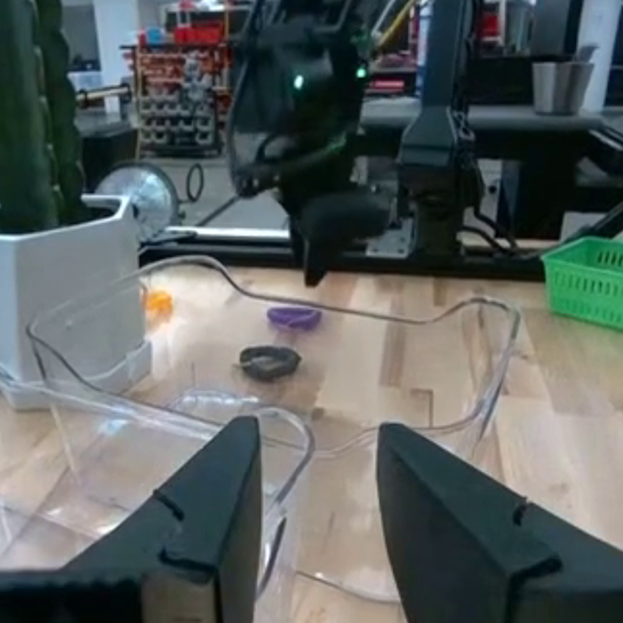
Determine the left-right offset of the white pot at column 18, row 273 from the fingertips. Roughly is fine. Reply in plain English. Estimate: 0.18 metres to the left.
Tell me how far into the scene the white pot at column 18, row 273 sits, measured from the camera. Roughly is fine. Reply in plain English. Maybe 0.43 metres.
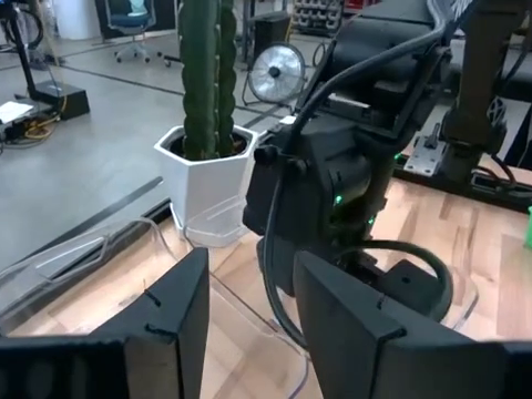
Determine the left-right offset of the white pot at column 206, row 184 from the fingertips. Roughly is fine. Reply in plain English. Estimate: 0.03 metres to the left.
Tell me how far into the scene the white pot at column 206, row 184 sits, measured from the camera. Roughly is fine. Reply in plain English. Maybe 0.46 metres.
